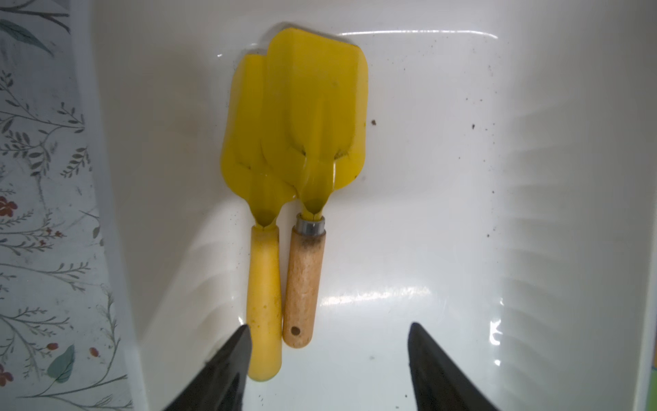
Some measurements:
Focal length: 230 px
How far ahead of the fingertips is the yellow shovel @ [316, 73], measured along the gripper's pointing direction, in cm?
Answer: 8.4 cm
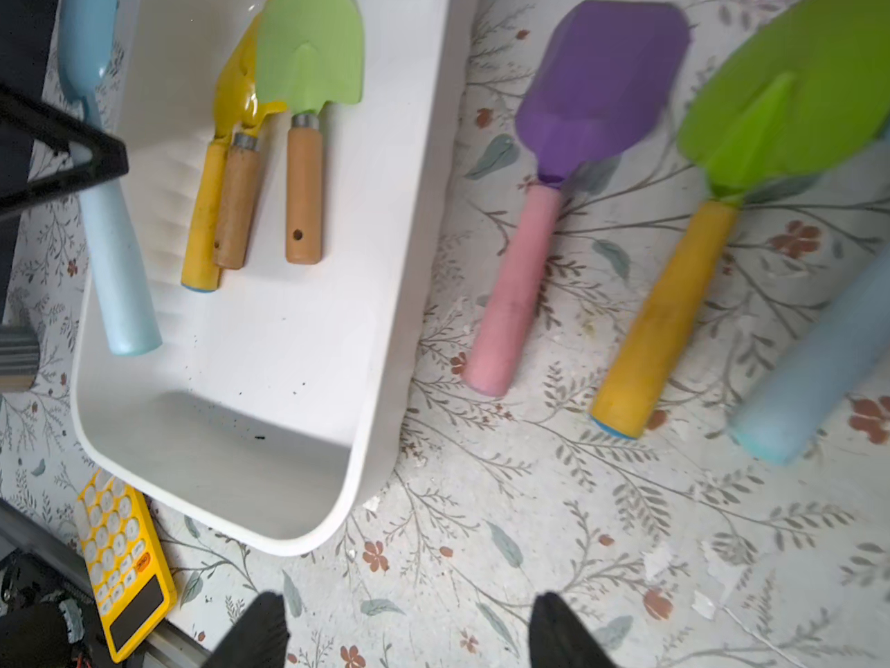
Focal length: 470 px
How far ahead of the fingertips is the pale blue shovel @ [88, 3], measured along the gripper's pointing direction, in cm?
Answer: 18.8 cm
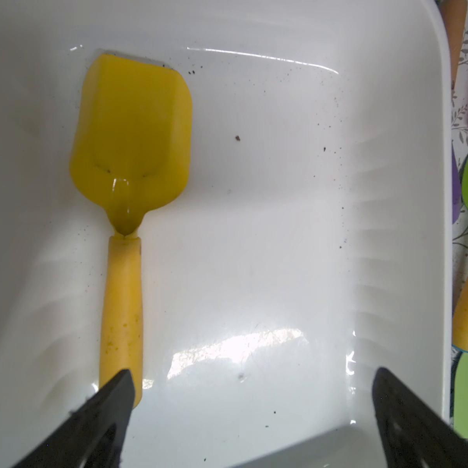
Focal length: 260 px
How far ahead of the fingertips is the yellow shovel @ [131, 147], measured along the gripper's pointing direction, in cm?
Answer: 8.2 cm
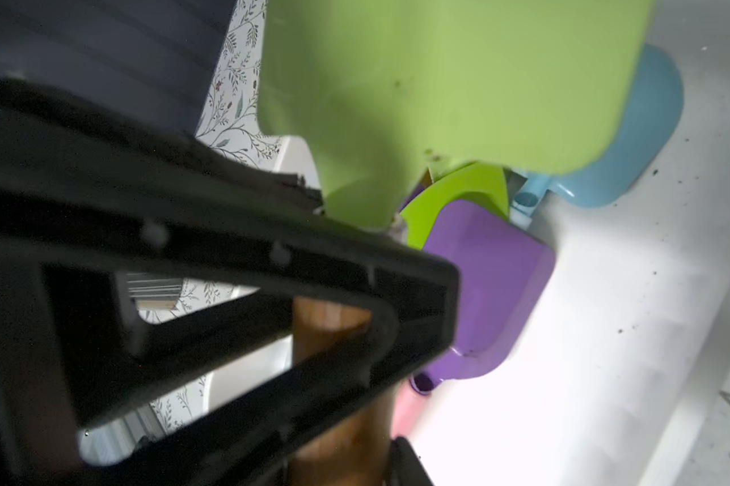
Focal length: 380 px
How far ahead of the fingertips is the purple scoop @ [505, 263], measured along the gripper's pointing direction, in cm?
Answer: 11.2 cm
